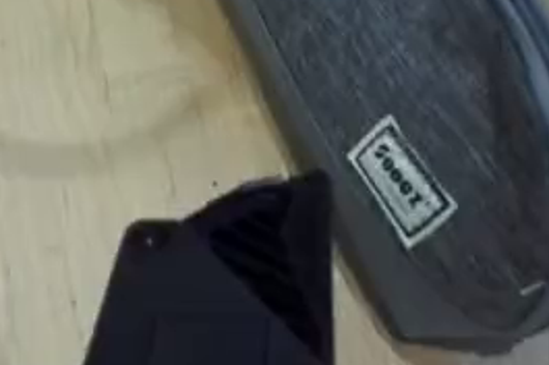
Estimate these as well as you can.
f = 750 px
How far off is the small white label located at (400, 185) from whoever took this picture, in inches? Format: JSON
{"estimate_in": 8.9}
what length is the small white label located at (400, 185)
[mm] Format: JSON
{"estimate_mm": 36}
